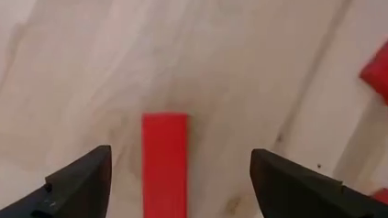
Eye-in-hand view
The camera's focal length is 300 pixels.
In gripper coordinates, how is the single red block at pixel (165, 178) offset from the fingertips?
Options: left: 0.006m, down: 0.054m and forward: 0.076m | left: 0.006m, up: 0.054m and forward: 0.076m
left: 0.006m, down: 0.054m and forward: 0.076m
